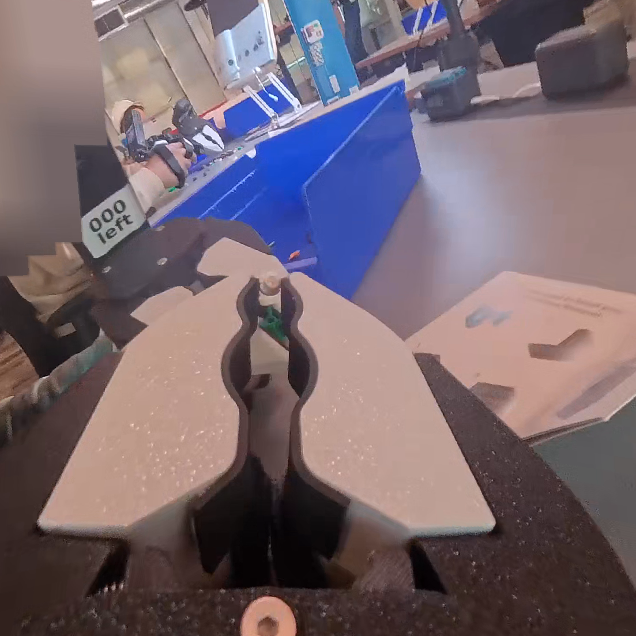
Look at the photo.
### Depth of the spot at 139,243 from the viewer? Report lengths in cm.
~26.5cm

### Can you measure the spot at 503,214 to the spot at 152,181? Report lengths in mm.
~831mm

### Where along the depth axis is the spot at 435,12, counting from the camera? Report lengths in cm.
~267.9cm

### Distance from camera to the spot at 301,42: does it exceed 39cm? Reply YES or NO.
YES

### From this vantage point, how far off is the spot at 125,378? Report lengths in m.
~0.086m

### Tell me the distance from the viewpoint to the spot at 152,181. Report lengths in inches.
~39.1in

